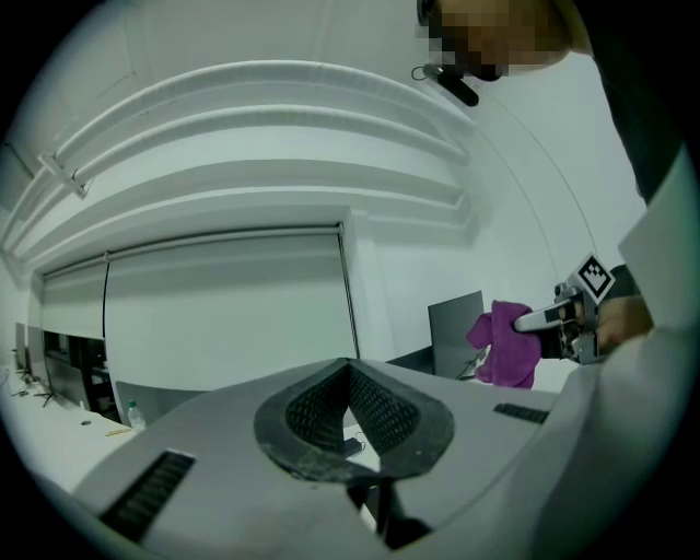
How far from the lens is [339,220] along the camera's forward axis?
97.9 centimetres

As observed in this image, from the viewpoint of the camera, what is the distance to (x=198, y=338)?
666 millimetres

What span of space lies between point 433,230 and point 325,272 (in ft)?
2.57

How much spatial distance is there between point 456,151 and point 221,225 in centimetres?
145.2

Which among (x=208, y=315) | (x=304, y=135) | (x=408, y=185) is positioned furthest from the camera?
(x=408, y=185)

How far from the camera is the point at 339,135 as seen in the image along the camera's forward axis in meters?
0.85

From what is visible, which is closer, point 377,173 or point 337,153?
point 337,153

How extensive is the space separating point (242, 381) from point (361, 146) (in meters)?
1.52

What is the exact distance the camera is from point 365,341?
793 mm

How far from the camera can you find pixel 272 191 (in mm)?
749

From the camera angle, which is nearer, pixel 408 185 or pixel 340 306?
pixel 340 306

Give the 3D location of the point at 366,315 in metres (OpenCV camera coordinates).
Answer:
(0.088, 0.174, 0.768)

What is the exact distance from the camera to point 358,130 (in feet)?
1.97

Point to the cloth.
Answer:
(505,345)

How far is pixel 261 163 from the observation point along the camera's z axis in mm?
685

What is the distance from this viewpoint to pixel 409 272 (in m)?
0.88

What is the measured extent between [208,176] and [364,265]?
964 mm

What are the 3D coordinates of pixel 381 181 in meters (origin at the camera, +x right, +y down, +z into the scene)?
(0.209, -0.628, 0.955)
